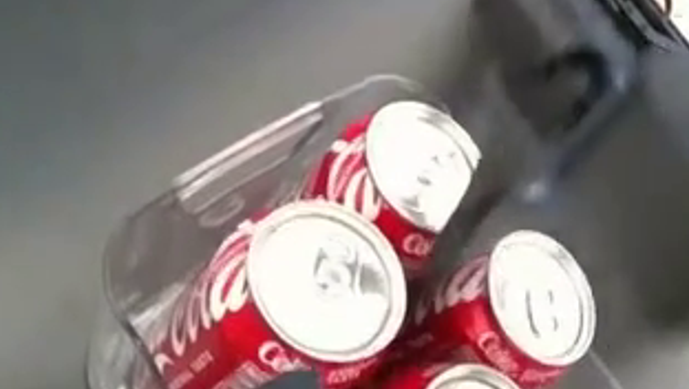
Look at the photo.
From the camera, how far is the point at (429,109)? About 28.4 centimeters.
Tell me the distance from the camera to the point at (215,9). Roughly 43.4 centimeters.
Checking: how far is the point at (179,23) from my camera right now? Estimated at 41.8 centimeters.
